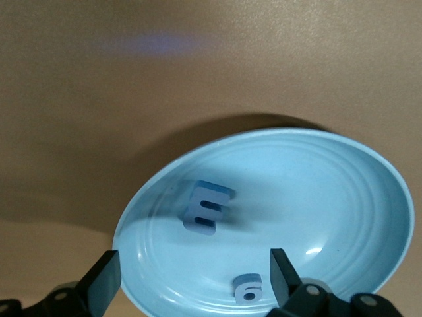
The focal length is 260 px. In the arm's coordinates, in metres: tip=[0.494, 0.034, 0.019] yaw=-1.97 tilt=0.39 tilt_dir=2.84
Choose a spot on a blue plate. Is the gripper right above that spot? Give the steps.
Blue plate: pixel (343, 198)
Spot straight below the gripper: (195, 230)
Gap right in the picture ≈ 0.103 m
Gap up in the picture ≈ 0.022 m
Picture right, in the arm's axes = (cos(yaw), sin(yaw)) = (cos(-1.97), sin(-1.97)) = (-0.389, -0.921)
Picture up, in the arm's axes = (-sin(yaw), cos(yaw)) = (0.921, -0.389)
Move = gap right * picture right + gap up * picture up = 0.103 * (-0.389, -0.921) + 0.022 * (0.921, -0.389) = (-0.020, -0.103) m
Goal = tip + move = (0.494, 0.034) + (-0.020, -0.103) = (0.474, -0.069) m
Distance to move = sqrt((-0.020)^2 + (-0.103)^2) = 0.105 m
Lined up (within 0.02 m)? 0.105 >= 0.02, so no
